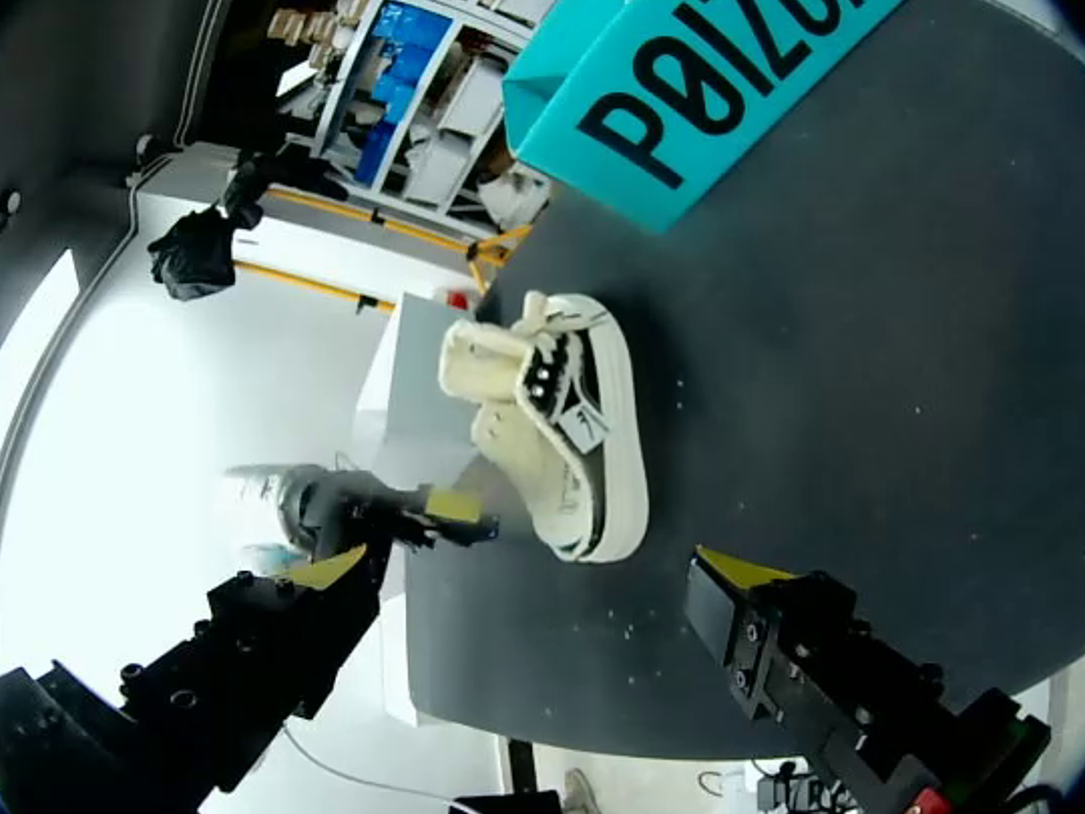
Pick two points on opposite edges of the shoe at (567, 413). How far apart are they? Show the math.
Physical size ≈ 18.5 cm
Opposite edges: (511, 328), (644, 529)
Apparent size = √((644 - 511)² + (529 - 328)²) = 241 px
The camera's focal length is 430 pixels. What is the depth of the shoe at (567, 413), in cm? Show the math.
Depth = focal length · physical size / apparent size = 430 · 18.5 / 241 = 33.0 cm
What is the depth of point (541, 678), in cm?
35.5
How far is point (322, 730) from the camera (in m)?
1.08
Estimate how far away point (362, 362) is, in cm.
187.1
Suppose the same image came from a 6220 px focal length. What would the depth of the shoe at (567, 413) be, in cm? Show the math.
Depth = focal length · physical size / apparent size = 6220 · 18.5 / 241 = 477.5 cm
